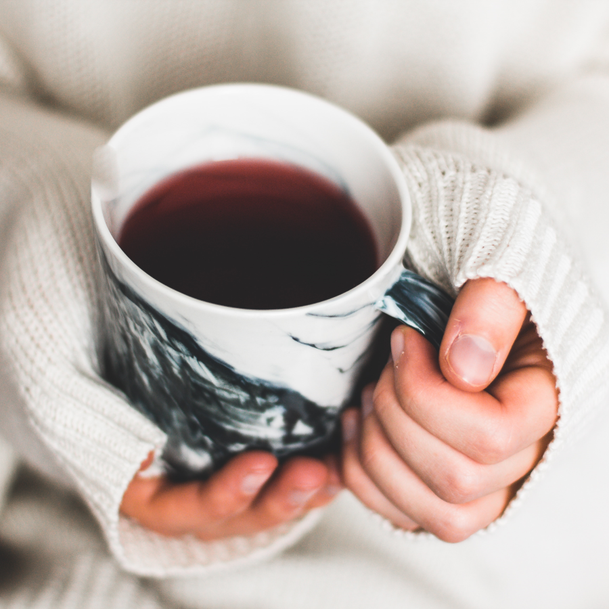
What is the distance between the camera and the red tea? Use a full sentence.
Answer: The depth of the red tea is 23.5 centimetres.
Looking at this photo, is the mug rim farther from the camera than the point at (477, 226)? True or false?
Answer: False.
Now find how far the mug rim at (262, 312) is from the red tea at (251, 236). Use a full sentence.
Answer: The 3D distance between the red tea at (251, 236) and the mug rim at (262, 312) comes to 5.8 centimetres.
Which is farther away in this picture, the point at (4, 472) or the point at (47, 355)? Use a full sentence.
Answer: Of the point at (4, 472) and the point at (47, 355), the more distant from the viewpoint is the point at (4, 472).
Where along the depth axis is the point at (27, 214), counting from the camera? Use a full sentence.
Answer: In camera coordinates, the point at (27, 214) has a depth of 25.6 centimetres.
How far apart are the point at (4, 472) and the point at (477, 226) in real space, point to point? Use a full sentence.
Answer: The Euclidean distance from the point at (4, 472) to the point at (477, 226) measures 21.2 centimetres.
